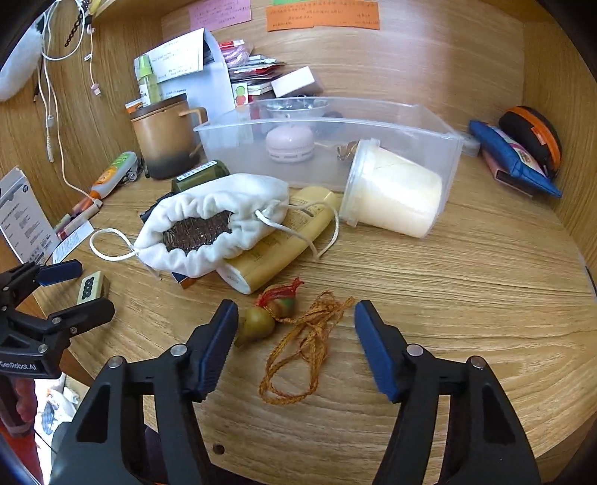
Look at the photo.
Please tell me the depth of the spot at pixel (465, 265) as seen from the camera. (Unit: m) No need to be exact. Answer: 0.14m
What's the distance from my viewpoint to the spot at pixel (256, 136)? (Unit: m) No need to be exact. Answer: 0.19m
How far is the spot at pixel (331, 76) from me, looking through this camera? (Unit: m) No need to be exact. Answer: 0.34m
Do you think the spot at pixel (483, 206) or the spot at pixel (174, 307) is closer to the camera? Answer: the spot at pixel (174, 307)
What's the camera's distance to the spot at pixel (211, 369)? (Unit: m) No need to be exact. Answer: 0.07m
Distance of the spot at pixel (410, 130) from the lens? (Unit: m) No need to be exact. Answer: 0.15m
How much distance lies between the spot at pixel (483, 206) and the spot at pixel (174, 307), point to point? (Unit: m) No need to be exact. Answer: 0.31m
